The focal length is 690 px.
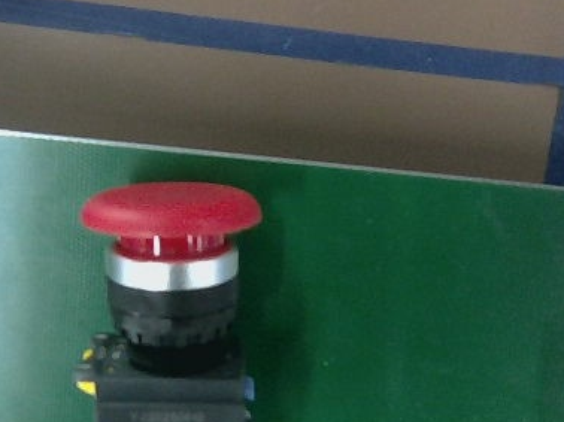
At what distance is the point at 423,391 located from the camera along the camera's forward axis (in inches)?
7.04

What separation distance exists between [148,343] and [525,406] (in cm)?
9.9

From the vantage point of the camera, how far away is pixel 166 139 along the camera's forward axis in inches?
9.46

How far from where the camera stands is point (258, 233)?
173 millimetres

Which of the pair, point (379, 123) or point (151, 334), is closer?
point (151, 334)

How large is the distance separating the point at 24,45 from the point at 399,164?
0.135 meters

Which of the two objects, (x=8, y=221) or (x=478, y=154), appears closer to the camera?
(x=8, y=221)

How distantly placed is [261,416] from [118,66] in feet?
0.427

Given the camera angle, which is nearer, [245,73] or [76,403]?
[76,403]

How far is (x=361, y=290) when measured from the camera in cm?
17.6

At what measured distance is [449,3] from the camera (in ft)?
0.803

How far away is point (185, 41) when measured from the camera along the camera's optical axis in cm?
23.9

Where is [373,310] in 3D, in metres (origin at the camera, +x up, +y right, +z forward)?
(-0.025, 0.023, 0.177)

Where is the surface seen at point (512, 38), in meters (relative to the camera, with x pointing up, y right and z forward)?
(0.059, 0.078, 0.247)

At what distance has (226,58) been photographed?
240 millimetres

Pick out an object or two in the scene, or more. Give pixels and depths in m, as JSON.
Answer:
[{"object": "red button", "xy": [167, 369], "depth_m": 0.153}]

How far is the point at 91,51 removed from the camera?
0.778 feet

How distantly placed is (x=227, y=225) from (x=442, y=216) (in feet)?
0.187
